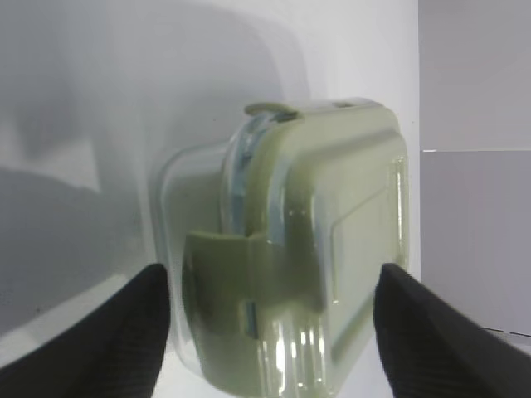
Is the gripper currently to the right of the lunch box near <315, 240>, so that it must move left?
No.
